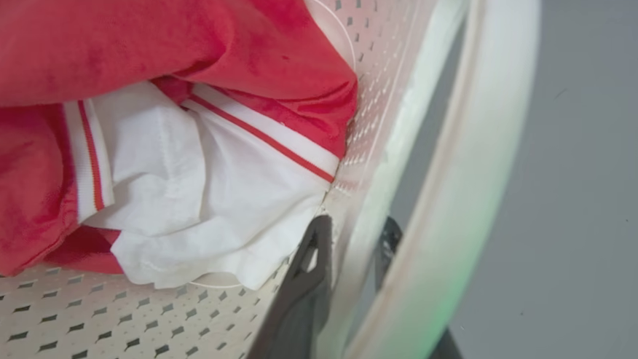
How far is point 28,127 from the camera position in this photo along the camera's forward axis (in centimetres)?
16.5

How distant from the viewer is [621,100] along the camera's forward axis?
0.432 meters

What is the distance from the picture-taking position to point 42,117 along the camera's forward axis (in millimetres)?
168

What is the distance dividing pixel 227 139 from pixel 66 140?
2.89 inches

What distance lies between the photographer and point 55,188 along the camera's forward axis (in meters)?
0.173

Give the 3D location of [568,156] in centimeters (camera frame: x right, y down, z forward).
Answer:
(31.5, -3.1, 43.0)

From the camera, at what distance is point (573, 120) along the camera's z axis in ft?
1.424

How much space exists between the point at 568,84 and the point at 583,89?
0.070ft

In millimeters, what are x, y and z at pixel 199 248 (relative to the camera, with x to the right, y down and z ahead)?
(-67, 39, 203)

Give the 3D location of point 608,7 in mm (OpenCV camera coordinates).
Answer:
(372, -223, 438)

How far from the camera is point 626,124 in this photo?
1.412ft

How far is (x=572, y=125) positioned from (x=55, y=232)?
525 mm

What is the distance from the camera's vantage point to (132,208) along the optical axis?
193 millimetres

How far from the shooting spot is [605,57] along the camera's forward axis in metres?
0.436

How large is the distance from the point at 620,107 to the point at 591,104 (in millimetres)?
40

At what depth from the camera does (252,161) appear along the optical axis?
0.205 metres
